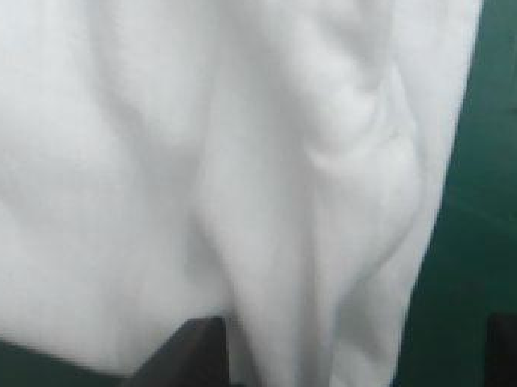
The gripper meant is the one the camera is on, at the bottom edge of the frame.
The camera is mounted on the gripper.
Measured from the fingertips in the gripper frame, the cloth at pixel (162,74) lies 35 millimeters to the left, 41 millimeters up and 35 millimeters forward.
